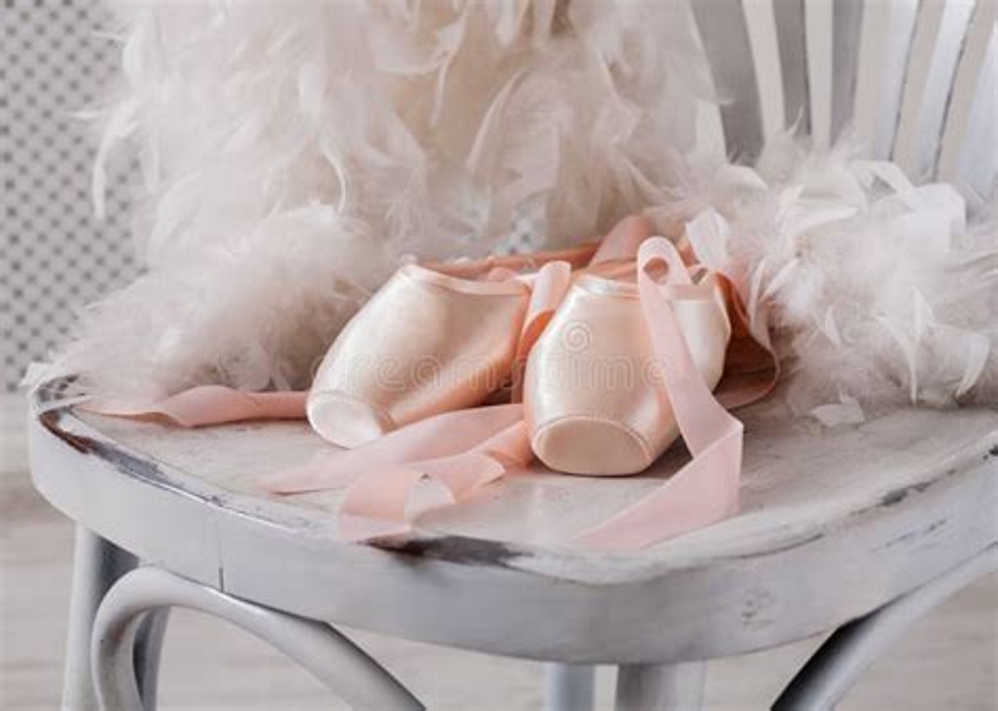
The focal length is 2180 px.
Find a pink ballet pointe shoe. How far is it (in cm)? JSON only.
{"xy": [428, 343], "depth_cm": 85.9}
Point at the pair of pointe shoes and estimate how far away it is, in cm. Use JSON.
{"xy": [527, 352], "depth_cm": 87.7}
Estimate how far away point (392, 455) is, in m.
0.810
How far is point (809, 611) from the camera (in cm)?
74.4
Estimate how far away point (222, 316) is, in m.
0.894
